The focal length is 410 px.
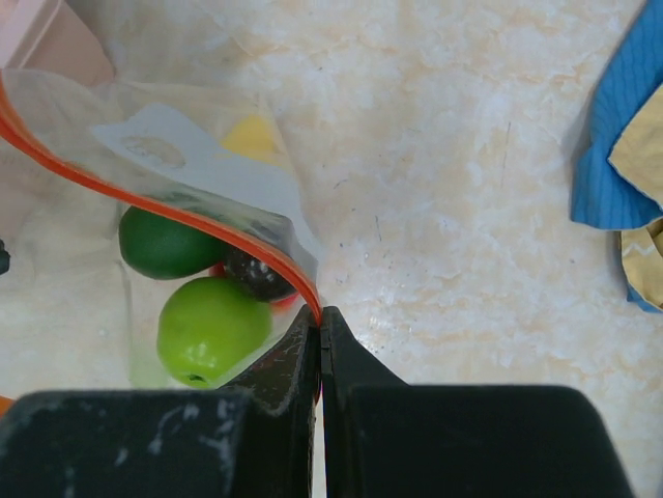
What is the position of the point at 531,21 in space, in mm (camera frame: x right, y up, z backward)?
(197, 226, -393)

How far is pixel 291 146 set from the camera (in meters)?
0.377

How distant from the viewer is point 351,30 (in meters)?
0.378

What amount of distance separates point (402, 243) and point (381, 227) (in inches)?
0.99

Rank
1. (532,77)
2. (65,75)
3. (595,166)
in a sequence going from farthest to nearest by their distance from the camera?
(532,77) > (595,166) > (65,75)

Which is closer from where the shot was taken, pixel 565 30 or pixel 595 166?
pixel 595 166

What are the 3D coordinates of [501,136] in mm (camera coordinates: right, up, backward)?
(167, 113, -395)

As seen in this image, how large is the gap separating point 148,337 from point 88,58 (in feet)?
0.782

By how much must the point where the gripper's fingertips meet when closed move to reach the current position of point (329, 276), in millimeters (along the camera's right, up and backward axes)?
(2, -3, -236)

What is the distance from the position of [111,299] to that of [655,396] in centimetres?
55.6

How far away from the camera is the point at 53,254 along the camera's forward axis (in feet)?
1.186

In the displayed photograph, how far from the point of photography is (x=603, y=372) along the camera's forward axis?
1.367ft

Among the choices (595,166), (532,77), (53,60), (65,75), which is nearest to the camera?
(53,60)

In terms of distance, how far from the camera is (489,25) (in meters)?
0.389

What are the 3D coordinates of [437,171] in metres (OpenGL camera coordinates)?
(0.102, 0.078, -0.391)

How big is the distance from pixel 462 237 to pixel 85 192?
13.89 inches

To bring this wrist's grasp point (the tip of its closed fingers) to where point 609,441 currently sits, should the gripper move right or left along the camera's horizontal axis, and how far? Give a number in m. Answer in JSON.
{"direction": "right", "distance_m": 0.026}

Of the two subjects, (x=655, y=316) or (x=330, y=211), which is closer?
(x=330, y=211)

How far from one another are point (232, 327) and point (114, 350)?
181 mm

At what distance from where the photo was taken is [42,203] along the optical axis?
1.178 ft

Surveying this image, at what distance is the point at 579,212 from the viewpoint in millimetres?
394

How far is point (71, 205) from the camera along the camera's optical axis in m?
0.361

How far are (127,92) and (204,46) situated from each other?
8.0cm

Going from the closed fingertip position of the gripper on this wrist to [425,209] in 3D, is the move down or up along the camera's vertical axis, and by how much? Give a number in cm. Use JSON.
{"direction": "up", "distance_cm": 6.2}

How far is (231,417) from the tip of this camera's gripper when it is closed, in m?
0.117

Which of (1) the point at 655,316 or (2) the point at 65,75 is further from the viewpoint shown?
(1) the point at 655,316

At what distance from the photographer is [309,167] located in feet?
1.244
